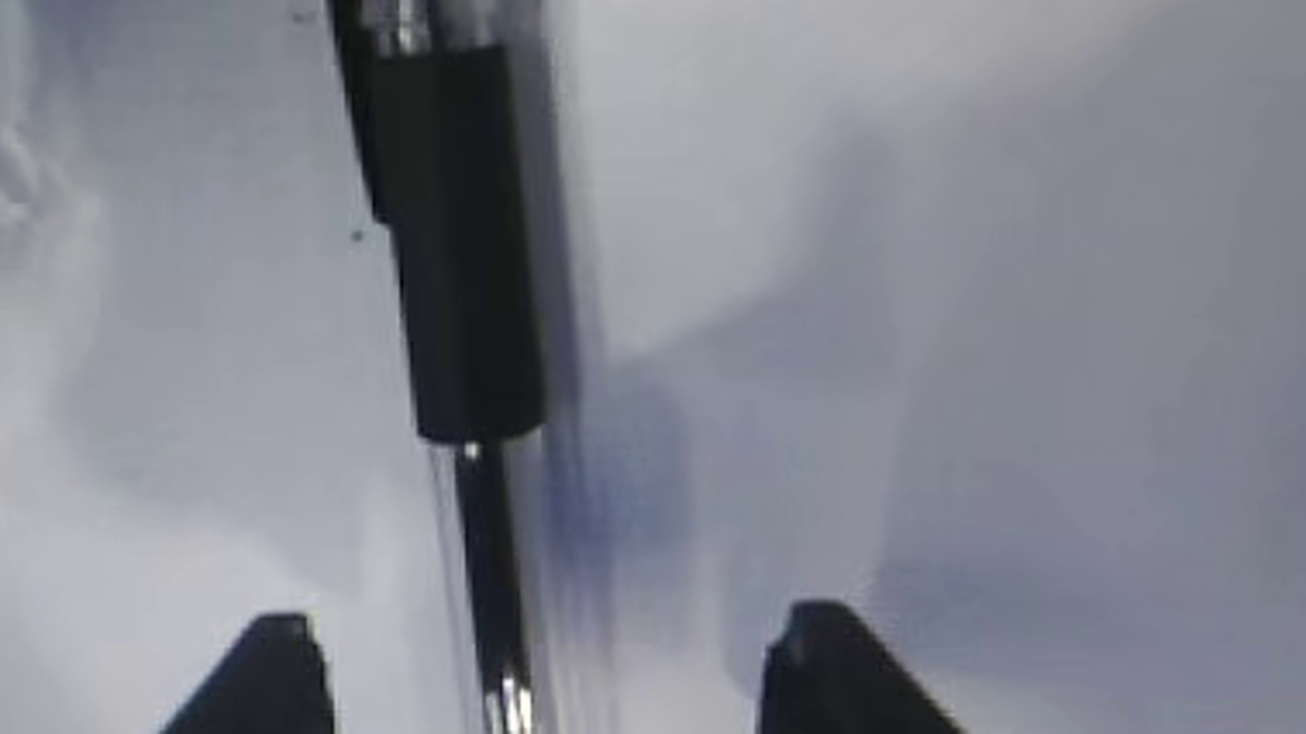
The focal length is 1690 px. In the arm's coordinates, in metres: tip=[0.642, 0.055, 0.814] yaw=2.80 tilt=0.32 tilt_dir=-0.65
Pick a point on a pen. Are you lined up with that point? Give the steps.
Pen: at (456, 232)
Going straight down, the gripper lands at: (594, 542)
Offset right in the image ~ -0.010 m
Offset up in the image ~ 0.027 m
Image right, in the arm's axes = (cos(yaw), sin(yaw)) = (cos(2.80), sin(2.80)) = (-0.942, 0.335)
Image up, in the arm's axes = (-sin(yaw), cos(yaw)) = (-0.335, -0.942)
Move = offset right * image right + offset up * image up = -0.010 * (-0.942, 0.335) + 0.027 * (-0.335, -0.942) = (0.000, -0.029) m
Goal = tip + move = (0.642, 0.055) + (0.000, -0.029) = (0.642, 0.026) m
Length of the move = sqrt(0.000**2 + (-0.029)**2) = 0.029 m
Lined up (within 0.02 m)? 0.029 >= 0.02, so no
